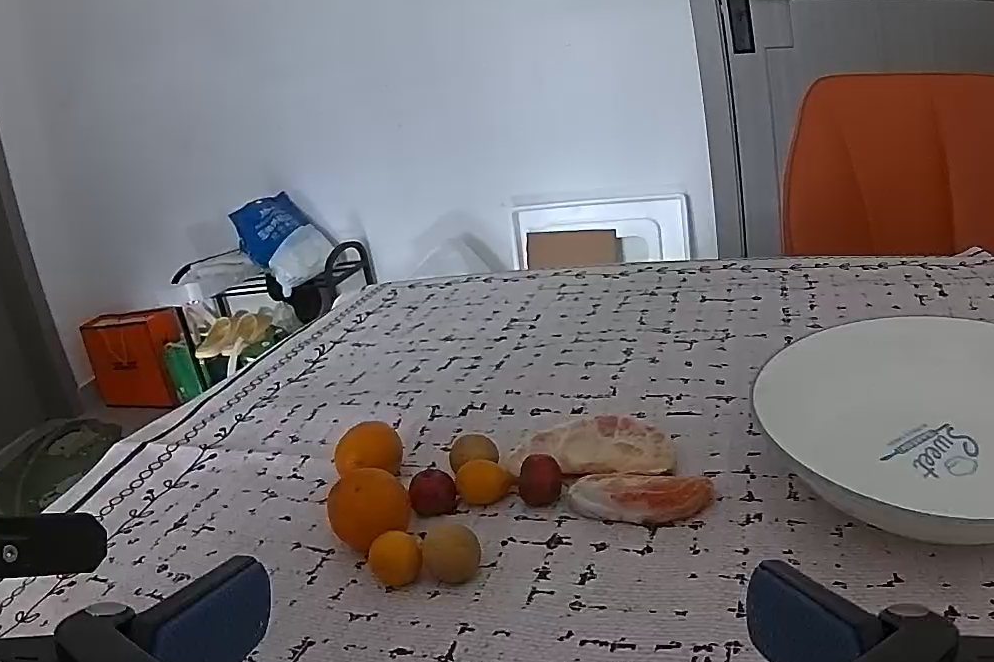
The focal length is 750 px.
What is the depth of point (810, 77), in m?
1.58
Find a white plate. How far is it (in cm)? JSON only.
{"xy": [930, 426], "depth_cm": 35.5}
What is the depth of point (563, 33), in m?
1.73
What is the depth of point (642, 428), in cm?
38.6
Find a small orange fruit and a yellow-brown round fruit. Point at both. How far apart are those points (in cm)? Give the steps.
Small orange fruit: at (369, 503), depth ≈ 34.6 cm
Yellow-brown round fruit: at (452, 553), depth ≈ 32.0 cm
Gap in the image plane ≈ 4.5 cm
Depth gap = 34.6 − 32.0 = 2.6 cm
Distance = √(gap in the image plane² + depth gap²) = √(4.5² + 2.6²) = 5.2 cm
